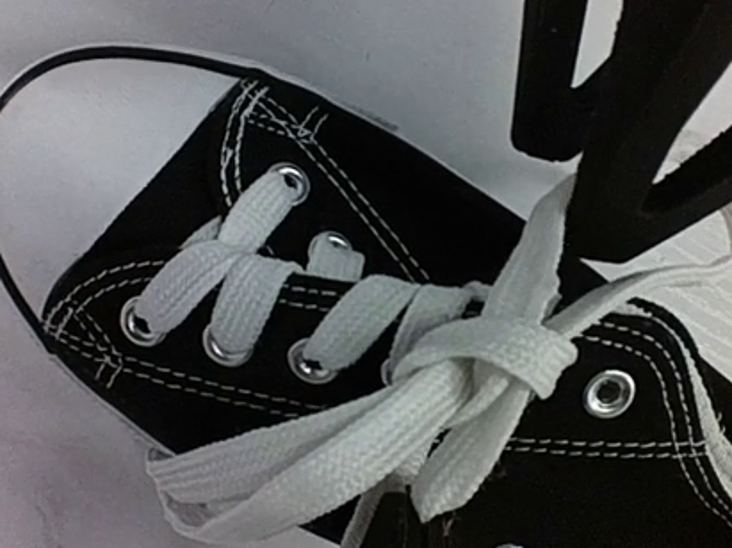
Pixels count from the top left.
Operator: Say the depth of the spot at column 674, row 29.
Robot: 55 millimeters
Operator: The spot at column 533, row 443 — depth?
Robot: 105 millimeters
Operator: Distance of the spot at column 351, row 141 from the lens?
Robot: 129 millimeters
Operator: Give the depth of the spot at column 636, row 43 relative to the camera.
Robot: 62 millimeters
